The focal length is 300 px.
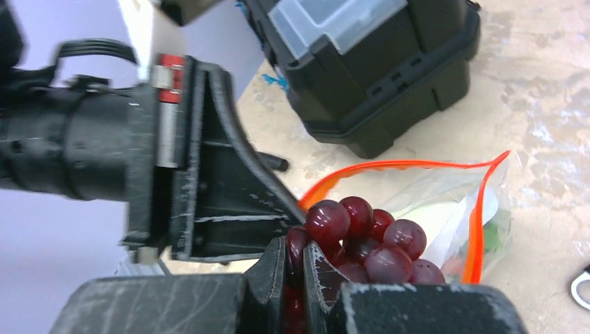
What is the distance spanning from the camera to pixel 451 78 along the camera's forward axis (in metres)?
0.35

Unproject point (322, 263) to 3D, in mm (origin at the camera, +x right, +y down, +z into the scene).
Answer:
(8, 32, 103)

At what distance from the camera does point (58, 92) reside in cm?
14.5

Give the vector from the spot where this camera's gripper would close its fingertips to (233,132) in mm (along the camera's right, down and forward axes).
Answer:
(-31, -55, 3)

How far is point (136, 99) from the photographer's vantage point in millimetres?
128

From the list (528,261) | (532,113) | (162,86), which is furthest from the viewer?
(532,113)

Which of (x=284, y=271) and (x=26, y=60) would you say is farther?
(x=26, y=60)

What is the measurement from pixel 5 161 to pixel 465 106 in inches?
17.59

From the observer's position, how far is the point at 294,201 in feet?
0.57

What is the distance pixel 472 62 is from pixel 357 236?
387mm

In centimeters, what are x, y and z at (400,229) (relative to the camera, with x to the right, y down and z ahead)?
(4.7, 2.7, 14.1)

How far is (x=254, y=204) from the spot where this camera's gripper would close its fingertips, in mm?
36

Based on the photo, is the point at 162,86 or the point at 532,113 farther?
the point at 532,113

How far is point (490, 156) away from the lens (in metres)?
0.36

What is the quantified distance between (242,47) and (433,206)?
21.23 inches

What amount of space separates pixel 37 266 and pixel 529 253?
2.510 ft

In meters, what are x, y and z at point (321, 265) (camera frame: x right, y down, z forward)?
(0.007, 0.032, 0.101)

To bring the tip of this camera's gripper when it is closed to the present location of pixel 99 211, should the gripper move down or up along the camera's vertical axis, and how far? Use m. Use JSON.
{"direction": "down", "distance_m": 0.046}

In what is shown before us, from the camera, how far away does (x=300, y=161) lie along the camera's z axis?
0.51m

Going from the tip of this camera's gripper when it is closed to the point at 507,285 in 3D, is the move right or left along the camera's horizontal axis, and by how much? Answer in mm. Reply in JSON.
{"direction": "right", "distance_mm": 25}

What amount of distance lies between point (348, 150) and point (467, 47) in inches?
8.30

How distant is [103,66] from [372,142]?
456mm

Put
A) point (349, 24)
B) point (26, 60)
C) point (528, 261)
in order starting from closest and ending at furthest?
point (349, 24)
point (528, 261)
point (26, 60)

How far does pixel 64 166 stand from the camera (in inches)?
5.46

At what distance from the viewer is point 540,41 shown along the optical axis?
378 mm

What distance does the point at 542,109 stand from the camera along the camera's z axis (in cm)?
34.8

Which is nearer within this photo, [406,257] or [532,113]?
[406,257]
